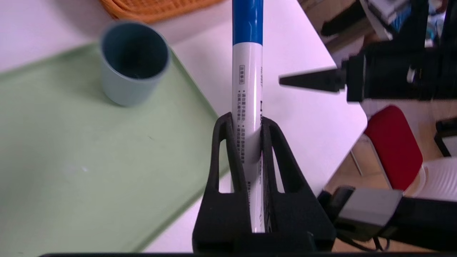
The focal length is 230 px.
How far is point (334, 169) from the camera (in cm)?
50.6
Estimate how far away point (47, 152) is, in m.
0.272
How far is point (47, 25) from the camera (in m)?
0.304
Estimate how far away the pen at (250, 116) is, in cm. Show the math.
True size ≈ 1.4 cm
Edge pixels: (232, 116), (261, 116)
Size in the image = 261 − 232 = 29 px
Distance = focal length × true size / size in the image = 230 × 1.4 / 29 = 11.1 cm
